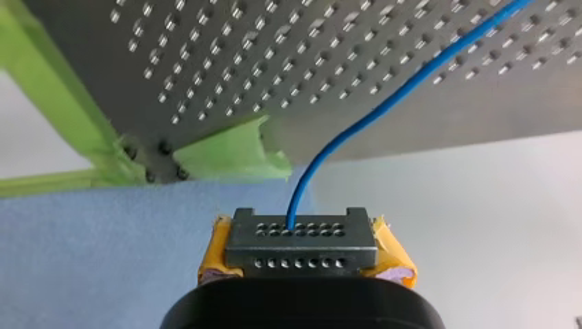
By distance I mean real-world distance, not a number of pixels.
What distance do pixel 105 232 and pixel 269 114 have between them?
23.7 centimetres

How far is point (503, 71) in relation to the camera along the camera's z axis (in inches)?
10.34

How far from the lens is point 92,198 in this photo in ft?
1.293

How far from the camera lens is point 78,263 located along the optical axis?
17.27 inches

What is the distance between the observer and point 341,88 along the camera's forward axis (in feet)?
0.898

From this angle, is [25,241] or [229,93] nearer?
[229,93]

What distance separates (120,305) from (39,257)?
0.344 ft

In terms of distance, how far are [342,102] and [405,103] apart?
43 millimetres

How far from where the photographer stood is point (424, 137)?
0.306 meters

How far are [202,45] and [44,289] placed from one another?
14.19 inches

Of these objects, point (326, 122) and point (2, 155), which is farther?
point (2, 155)

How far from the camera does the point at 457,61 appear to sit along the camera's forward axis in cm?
25.6

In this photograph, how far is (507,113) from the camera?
0.288 m

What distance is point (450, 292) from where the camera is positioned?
643mm

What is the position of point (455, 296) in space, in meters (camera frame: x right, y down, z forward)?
(0.253, 0.188, 0.647)

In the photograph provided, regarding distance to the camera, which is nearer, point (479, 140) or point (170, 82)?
point (170, 82)

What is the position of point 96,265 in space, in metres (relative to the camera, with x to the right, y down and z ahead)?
(-0.209, 0.095, 0.443)
